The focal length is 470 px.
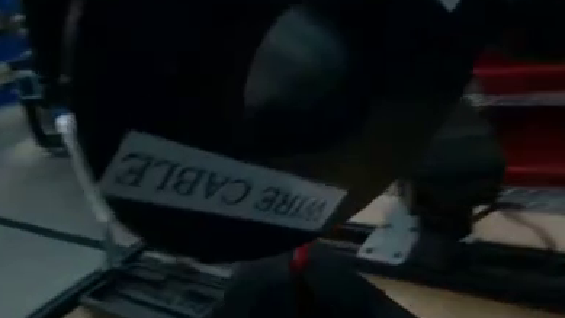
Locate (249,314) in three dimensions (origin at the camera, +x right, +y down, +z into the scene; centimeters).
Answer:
(-0.5, 2.3, 6.7)

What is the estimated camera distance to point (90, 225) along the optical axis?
256.4 cm

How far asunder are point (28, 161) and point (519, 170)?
12.507ft

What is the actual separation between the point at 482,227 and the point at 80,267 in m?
2.045

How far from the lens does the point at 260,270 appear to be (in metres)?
0.085

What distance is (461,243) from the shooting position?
48.5 centimetres

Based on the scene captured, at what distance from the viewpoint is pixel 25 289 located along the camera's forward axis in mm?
2034

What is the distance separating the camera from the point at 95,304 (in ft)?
1.643

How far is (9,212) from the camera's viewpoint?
115.42 inches

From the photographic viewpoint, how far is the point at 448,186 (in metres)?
0.425

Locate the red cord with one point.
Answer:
(299, 260)

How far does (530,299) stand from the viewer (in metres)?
0.431

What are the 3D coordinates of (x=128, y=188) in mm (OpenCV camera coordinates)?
(-19, 3, 55)

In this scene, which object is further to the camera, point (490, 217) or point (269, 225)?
point (490, 217)

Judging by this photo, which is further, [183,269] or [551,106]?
[551,106]

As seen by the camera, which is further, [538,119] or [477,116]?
[538,119]

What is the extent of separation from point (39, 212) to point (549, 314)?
301.4 centimetres

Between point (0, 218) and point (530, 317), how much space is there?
319.2cm
